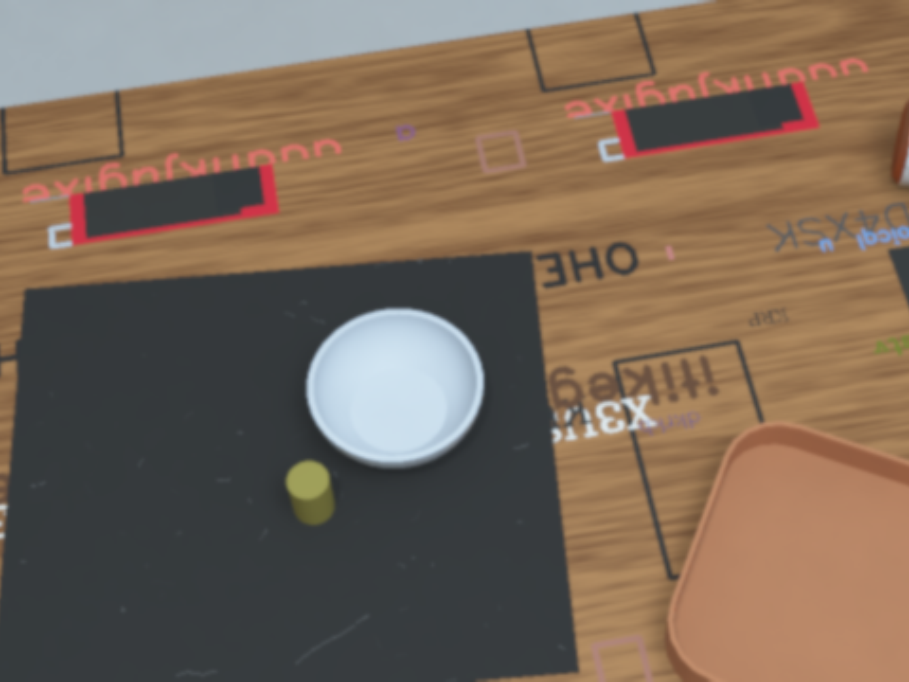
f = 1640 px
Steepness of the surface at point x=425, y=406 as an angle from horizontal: 0 degrees
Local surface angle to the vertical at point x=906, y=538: 90 degrees
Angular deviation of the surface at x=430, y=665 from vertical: 90 degrees
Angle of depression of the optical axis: 58 degrees
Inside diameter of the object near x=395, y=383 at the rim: 0.089m
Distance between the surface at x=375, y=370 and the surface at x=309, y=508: 0.100m
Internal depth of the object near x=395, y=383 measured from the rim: 0.029m
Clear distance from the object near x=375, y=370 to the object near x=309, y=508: 0.015m
